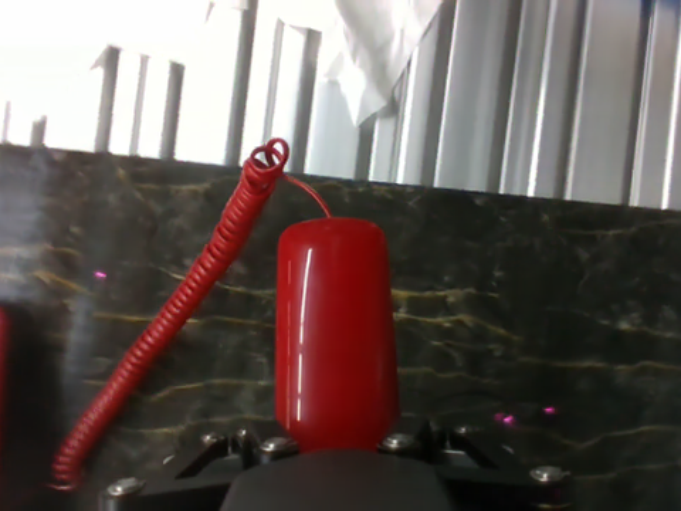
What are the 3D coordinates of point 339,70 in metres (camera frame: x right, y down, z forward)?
(0.000, -0.113, 0.392)

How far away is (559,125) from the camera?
388 millimetres

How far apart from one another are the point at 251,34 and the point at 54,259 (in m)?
0.18

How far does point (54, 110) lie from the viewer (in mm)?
397

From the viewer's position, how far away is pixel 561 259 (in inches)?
15.13

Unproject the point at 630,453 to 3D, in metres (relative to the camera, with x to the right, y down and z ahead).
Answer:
(0.172, 0.117, 0.380)

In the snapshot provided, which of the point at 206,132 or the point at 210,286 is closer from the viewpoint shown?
the point at 210,286

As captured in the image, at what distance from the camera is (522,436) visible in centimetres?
38.3

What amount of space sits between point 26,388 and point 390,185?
0.832 ft

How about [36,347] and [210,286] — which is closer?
[210,286]

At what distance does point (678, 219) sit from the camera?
0.38 m

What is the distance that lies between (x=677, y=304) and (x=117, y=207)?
343 mm

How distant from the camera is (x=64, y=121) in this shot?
397 millimetres

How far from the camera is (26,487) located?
0.39m

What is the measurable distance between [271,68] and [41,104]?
0.14 meters

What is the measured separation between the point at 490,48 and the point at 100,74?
0.24 meters

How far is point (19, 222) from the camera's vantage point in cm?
39.6

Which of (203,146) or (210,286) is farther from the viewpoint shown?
(203,146)

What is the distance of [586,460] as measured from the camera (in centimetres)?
38.1

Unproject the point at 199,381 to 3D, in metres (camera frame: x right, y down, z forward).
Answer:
(-0.086, 0.076, 0.391)

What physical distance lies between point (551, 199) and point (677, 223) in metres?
0.08
